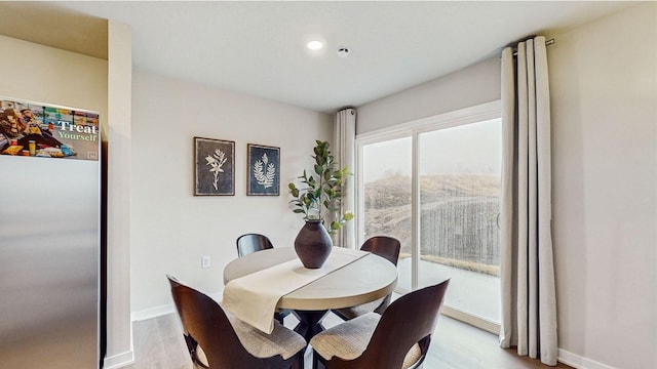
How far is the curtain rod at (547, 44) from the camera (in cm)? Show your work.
Edge pixels: (512, 54), (555, 40)
True size ≈ 32.1 cm
Size in pixels = √((555 - 512)² + (54 - 40)²) = 45 px
Focal length ≈ 300 px
Distance from the camera = focal length · true size / size in pixels = 300 · 32.1 / 45 = 214.0 cm
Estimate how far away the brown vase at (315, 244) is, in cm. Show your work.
Edge pixels: (313, 219), (313, 269)
True size ≈ 29.3 cm
Size in pixels = 269 - 219 = 50 px
Distance from the camera = focal length · true size / size in pixels = 300 · 29.3 / 50 = 175.8 cm
